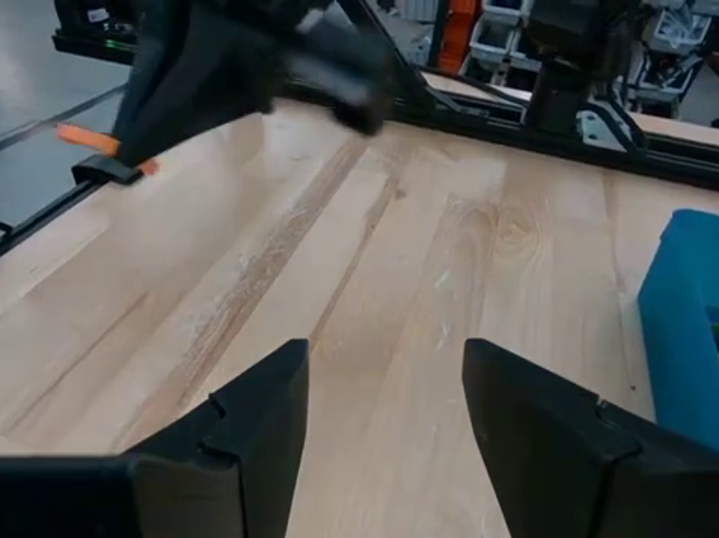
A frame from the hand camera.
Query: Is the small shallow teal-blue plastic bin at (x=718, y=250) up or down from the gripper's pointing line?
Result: down
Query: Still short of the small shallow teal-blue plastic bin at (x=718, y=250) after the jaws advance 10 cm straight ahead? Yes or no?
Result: yes
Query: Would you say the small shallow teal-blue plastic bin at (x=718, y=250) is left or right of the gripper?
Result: right
